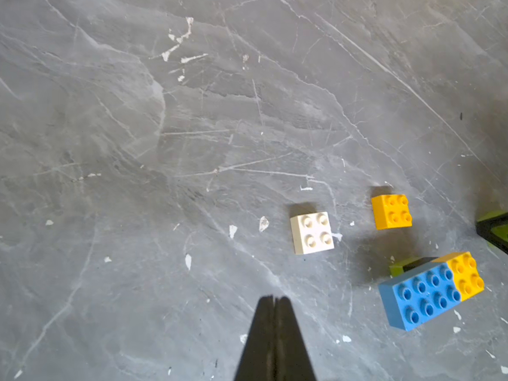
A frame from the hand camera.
How far in front of the tool tip does the long blue brick located at (420, 294) sit along the gripper's pointing direction, ignoring sideways offset?
Answer: 9.5 centimetres
Hey, is the yellow square within 10 centimetres of your fingertips right now?
Answer: no
Which way is the white brick located at (311, 233), left or right of the gripper jaws?
Answer: right
With 10 centimetres more along my pointing direction, would I still be short of the white brick located at (311, 233)?
Answer: yes
